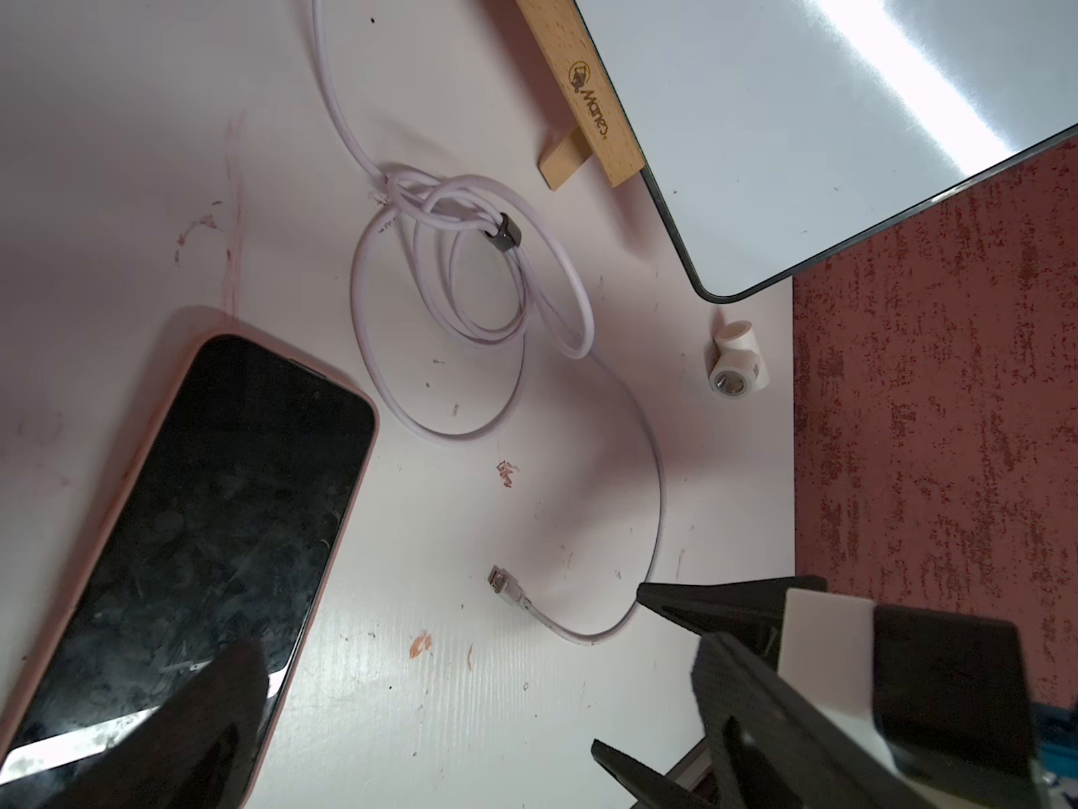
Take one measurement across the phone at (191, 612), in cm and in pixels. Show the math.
Actual size ≈ 7.4 cm
Edges: (93, 563), (293, 664)
Size in the image = √((293 - 93)² + (664 - 563)²) = 224 px
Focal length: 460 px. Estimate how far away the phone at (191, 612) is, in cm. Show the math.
Depth = focal length · actual size / size in the image = 460 · 7.4 / 224 = 15.2 cm
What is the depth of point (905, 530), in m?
0.601
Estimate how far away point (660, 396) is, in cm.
38.6
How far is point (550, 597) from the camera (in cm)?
28.4
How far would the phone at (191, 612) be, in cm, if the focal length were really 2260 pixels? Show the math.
Depth = focal length · actual size / size in the image = 2260 · 7.4 / 224 = 74.7 cm
